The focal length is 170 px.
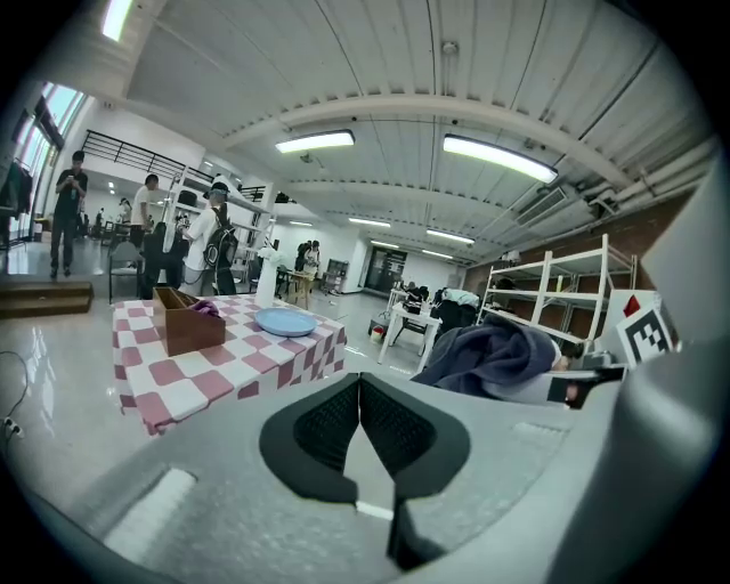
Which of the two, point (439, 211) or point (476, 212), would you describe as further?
point (439, 211)

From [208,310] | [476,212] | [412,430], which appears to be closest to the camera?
[412,430]

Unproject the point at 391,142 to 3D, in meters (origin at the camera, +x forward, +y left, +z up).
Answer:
(1.883, -0.422, 1.986)

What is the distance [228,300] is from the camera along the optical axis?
729mm

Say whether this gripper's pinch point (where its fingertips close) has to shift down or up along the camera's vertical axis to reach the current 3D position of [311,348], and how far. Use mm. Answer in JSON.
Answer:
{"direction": "down", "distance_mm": 155}

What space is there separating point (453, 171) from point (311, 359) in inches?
118.23

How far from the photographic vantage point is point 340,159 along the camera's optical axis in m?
2.52

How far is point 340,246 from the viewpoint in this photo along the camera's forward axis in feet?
17.24

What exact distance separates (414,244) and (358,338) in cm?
348.4

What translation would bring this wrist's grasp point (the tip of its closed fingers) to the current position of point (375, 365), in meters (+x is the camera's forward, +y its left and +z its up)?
(1.974, -0.187, -0.919)

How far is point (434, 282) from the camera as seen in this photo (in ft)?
16.65

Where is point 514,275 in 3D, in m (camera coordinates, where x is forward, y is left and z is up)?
(2.767, -3.089, 0.280)

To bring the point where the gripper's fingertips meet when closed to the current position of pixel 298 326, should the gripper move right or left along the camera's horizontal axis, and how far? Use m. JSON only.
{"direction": "left", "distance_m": 0.261}

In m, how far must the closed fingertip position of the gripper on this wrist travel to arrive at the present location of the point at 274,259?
0.80

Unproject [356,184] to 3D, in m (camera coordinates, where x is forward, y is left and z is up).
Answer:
(3.291, 0.084, 2.212)

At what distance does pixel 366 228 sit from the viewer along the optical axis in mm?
5153

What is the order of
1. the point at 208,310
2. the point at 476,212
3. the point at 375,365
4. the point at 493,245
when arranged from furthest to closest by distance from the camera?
the point at 493,245 > the point at 476,212 > the point at 375,365 > the point at 208,310

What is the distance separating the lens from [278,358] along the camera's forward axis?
0.44m

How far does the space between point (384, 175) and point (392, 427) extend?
3475mm

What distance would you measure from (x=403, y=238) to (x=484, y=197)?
270.6 cm

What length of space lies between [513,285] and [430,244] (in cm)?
259.6

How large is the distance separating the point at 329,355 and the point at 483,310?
4.07m

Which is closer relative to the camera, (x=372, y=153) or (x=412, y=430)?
(x=412, y=430)

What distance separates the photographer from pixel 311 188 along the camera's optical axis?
361.5cm

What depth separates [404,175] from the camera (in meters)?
2.62

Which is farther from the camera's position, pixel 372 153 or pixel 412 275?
pixel 412 275

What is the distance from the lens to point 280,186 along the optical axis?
3.51 m
